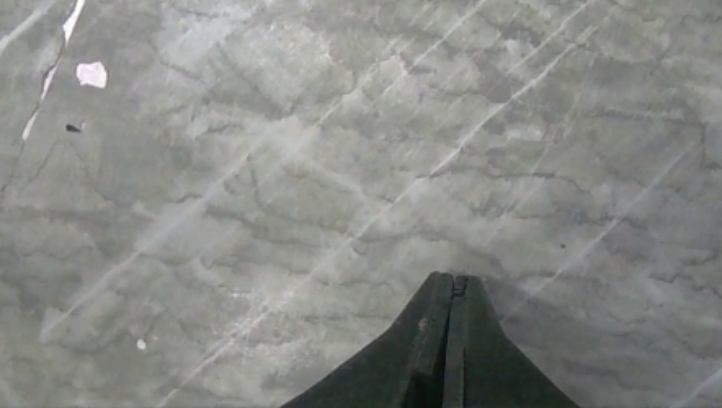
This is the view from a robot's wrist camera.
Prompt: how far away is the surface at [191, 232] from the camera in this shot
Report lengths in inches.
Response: ~6.5in.

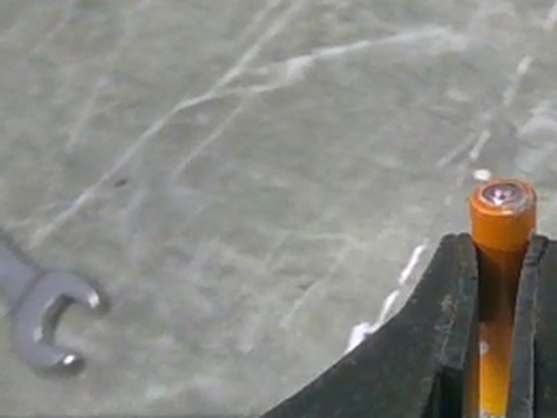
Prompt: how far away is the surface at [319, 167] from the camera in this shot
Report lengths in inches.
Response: ~18.2in.

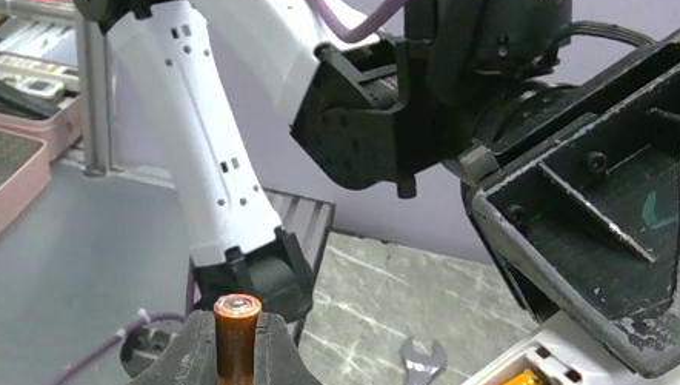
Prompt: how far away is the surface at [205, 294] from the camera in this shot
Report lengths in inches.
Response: ~20.1in.

